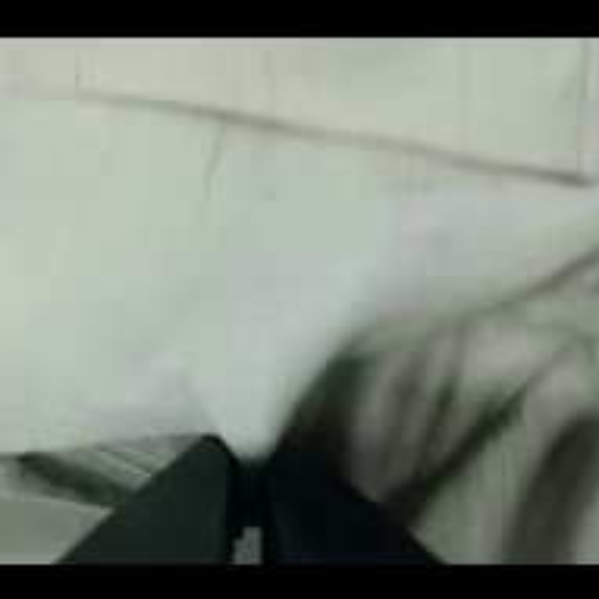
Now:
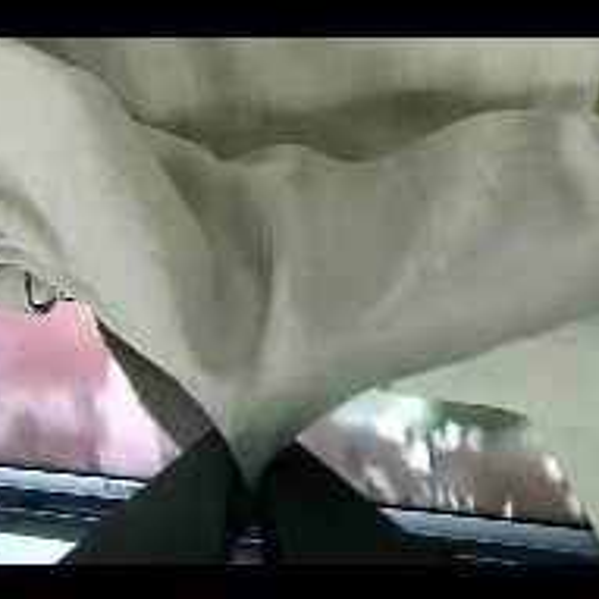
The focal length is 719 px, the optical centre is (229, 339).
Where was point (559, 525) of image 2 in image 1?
out of view
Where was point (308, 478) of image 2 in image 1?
on the gripper
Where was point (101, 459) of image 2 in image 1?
out of view
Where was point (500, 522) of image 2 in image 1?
out of view
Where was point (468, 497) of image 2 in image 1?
out of view
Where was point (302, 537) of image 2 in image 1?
on the gripper
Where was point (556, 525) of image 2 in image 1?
out of view
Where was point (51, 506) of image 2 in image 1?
out of view
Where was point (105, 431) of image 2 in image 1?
out of view
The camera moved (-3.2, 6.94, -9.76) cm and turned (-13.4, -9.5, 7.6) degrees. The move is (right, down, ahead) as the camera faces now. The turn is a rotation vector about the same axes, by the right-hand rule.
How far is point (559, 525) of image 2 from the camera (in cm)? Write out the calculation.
In image 1: out of view, so can't triangulate
Estimated depth: about 33.1 cm
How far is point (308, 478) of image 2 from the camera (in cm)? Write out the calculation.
In image 1: it moves with the camera, so can't triangulate
Estimated depth: about 12.9 cm
